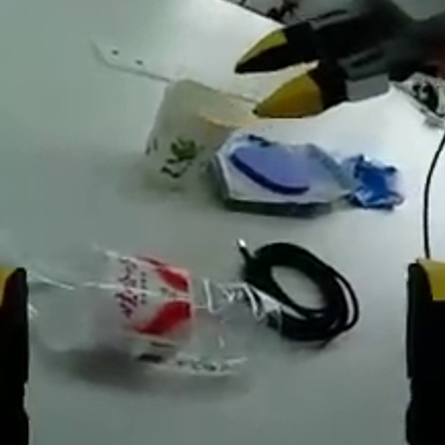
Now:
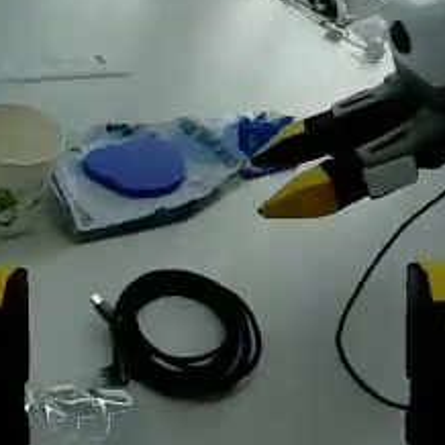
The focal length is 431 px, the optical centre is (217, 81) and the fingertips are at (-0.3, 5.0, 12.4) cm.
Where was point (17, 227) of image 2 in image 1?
[182, 181]
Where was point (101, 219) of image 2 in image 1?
[245, 196]
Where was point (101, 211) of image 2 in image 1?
[245, 191]
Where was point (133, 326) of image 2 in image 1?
[267, 273]
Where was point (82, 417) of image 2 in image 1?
[240, 306]
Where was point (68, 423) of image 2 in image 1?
[229, 309]
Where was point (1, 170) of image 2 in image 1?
[196, 123]
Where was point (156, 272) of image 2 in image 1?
[283, 244]
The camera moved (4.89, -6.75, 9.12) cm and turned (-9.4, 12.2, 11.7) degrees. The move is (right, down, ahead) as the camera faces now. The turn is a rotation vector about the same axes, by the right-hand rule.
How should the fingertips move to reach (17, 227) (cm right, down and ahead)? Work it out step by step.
Match in image 1: (182, 181)
Lens distortion: too large to triangulate
Estimated depth ≈ 27.6 cm
Right of the camera ≈ -14.5 cm
Down from the camera ≈ 10.6 cm
Offset = (right, down, depth) − fingertips = (-14.5, 10.6, 27.6) − (-0.3, 5.0, 12.4) = (-14.2, 5.6, 15.2) cm
Would the fingertips close on that exact spot? no
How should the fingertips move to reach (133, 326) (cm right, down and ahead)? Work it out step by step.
Match in image 1: (267, 273)
Lens distortion: too large to triangulate
Estimated depth ≈ 24.2 cm
Right of the camera ≈ -5.4 cm
Down from the camera ≈ 15.8 cm
Offset = (right, down, depth) − fingertips = (-5.4, 15.8, 24.2) − (-0.3, 5.0, 12.4) = (-5.1, 10.8, 11.8) cm
Would the fingertips close on that exact spot? no
